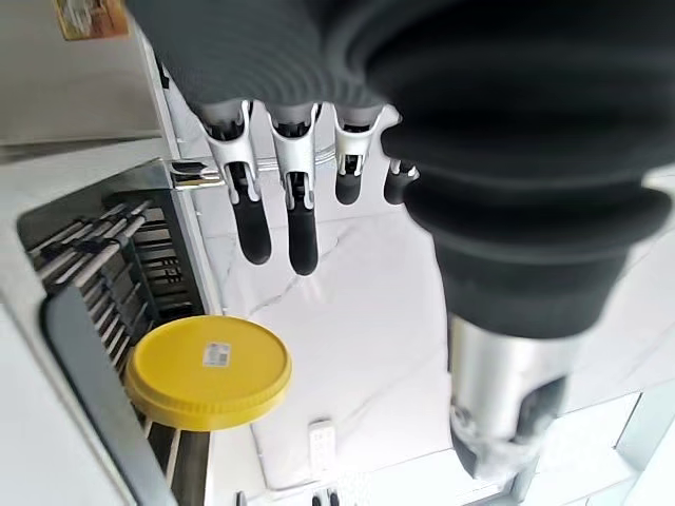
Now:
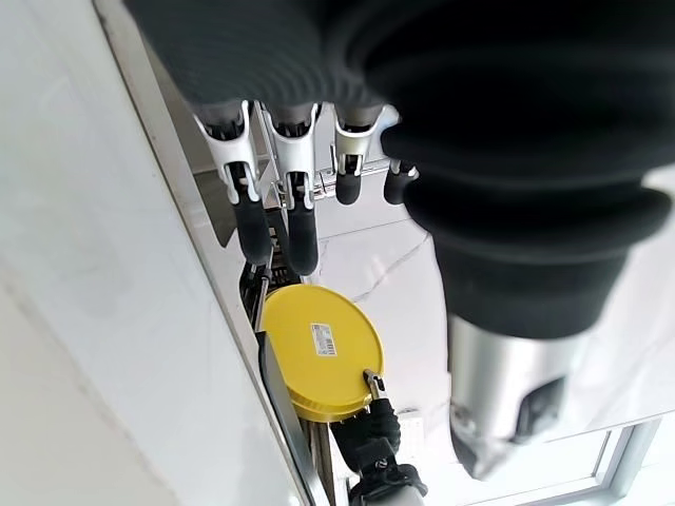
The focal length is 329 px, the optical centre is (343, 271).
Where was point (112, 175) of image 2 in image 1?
out of view
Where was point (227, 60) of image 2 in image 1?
on the gripper
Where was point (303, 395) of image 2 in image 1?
[173, 394]
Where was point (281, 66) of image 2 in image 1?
on the gripper
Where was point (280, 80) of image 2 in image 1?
on the gripper
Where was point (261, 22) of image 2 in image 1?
on the gripper
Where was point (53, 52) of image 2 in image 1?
out of view
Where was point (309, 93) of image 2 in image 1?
on the gripper
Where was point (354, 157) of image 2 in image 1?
on the gripper
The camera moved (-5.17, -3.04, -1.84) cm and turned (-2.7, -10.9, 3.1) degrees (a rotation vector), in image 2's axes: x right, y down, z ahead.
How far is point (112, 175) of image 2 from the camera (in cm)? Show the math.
Match in image 1: out of view, so can't triangulate
Depth by eye ≈ 10.0 cm
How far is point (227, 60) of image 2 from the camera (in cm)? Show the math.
Match in image 1: it moves with the camera, so can't triangulate
Depth by eye ≈ 6.5 cm
